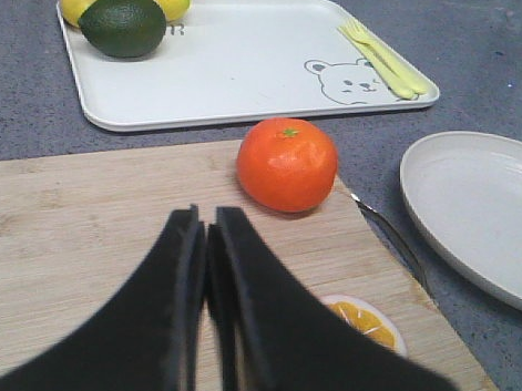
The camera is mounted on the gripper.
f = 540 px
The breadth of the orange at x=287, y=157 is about 6.7 cm.
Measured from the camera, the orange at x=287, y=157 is 36.0 cm away.
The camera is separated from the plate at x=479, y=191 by 46.0 cm.
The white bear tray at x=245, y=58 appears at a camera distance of 60.0 cm.
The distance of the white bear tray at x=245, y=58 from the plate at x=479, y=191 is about 26.5 cm.
